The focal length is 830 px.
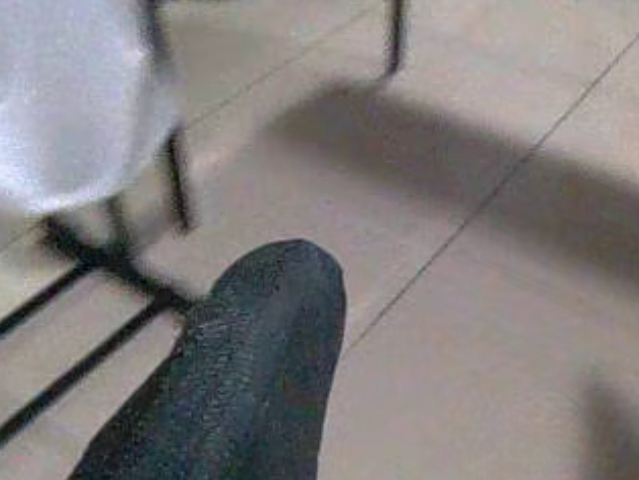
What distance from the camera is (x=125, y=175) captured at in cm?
97.0

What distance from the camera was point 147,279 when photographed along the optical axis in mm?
1122

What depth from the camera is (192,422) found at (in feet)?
0.216

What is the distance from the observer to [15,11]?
0.834m

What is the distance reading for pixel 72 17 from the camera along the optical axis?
0.843 m

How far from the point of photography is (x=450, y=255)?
1.160 meters

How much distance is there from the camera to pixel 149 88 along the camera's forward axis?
919 mm
